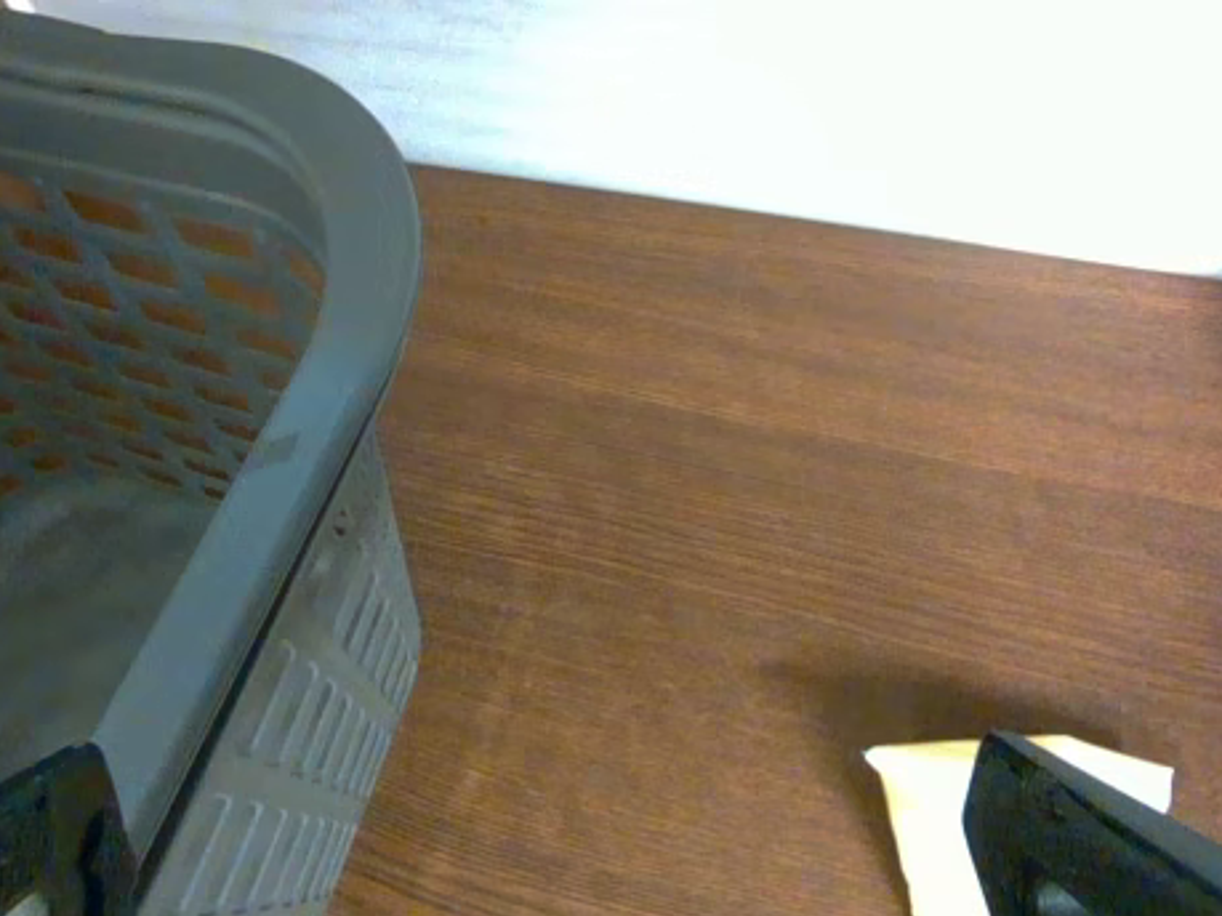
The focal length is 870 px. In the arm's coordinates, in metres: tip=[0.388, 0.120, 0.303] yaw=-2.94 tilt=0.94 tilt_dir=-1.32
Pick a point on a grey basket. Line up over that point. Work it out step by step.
Grey basket: pixel (57, 230)
Where the gripper would land: (596, 893)
Offset right in the picture ~ -0.158 m
Offset up in the picture ~ 0.176 m
Picture right, in the arm's axes = (cos(yaw), sin(yaw)) = (cos(-2.94), sin(-2.94)) = (-0.980, -0.200)
Picture up, in the arm's axes = (-sin(yaw), cos(yaw)) = (0.200, -0.980)
Move = offset right * picture right + offset up * picture up = -0.158 * (-0.980, -0.200) + 0.176 * (0.200, -0.980) = (0.190, -0.141) m
Target = tip + move = (0.388, 0.120) + (0.190, -0.141) = (0.578, -0.021) m
Distance to move = sqrt(0.190**2 + (-0.141)**2) = 0.237 m
Already lined up (within 0.02 m)? 0.237 >= 0.02, so no
